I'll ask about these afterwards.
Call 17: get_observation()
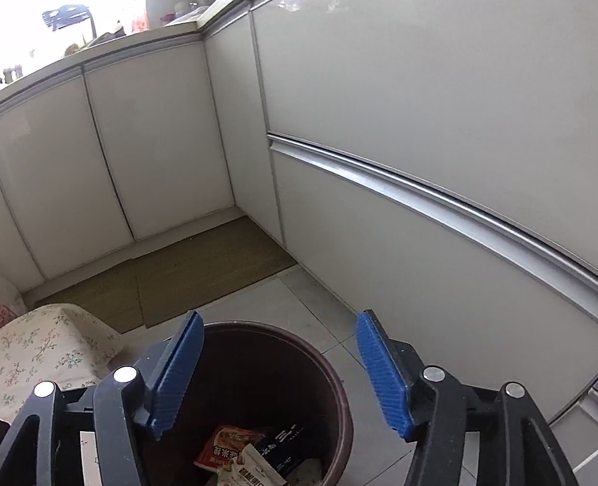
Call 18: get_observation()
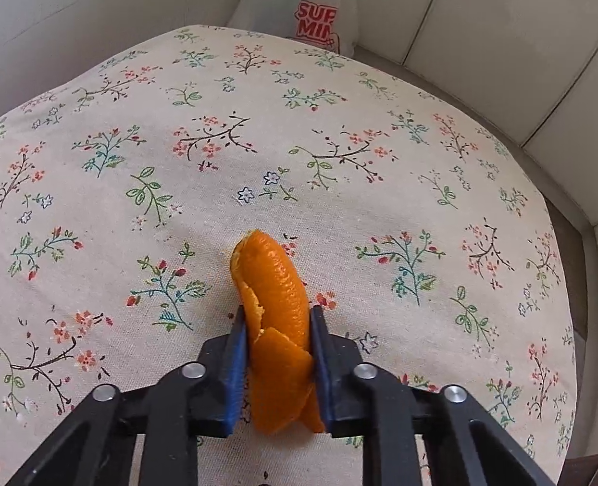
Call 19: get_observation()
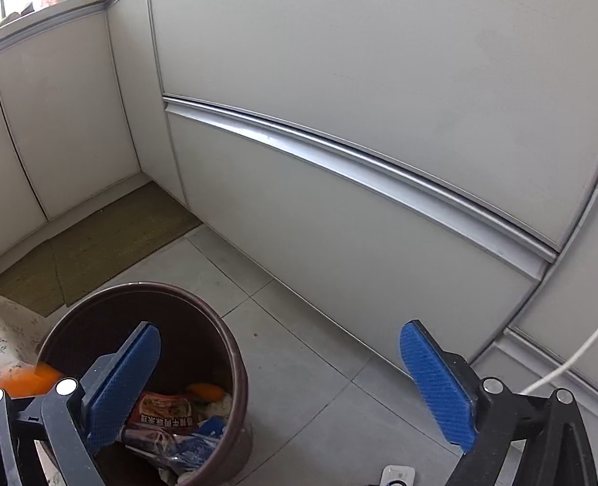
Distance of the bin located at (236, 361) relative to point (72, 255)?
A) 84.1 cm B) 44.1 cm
A
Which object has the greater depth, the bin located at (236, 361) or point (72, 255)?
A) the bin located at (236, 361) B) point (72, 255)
B
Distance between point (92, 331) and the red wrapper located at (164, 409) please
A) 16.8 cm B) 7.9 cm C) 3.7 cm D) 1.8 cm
A
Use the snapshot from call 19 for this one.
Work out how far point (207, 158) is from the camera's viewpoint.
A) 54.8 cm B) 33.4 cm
A
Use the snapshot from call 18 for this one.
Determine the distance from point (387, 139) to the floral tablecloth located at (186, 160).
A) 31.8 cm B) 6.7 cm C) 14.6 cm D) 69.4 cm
C
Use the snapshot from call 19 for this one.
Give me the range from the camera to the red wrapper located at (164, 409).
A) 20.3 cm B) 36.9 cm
B
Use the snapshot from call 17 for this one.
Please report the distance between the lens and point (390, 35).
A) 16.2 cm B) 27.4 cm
B
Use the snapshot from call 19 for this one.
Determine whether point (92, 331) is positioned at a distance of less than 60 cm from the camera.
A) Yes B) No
A
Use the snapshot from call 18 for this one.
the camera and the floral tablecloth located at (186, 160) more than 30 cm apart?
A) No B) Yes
A
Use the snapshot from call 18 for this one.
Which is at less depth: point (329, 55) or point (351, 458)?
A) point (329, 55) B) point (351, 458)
B
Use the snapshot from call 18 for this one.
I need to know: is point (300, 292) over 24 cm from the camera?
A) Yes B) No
B
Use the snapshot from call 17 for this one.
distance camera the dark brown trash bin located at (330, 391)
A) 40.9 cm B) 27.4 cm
B
